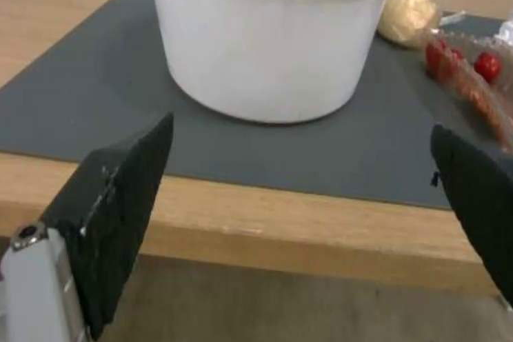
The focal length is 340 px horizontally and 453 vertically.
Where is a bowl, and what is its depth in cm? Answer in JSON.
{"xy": [267, 16], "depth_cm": 22.1}
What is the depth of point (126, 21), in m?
0.384
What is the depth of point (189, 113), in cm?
27.5
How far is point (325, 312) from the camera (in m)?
1.061
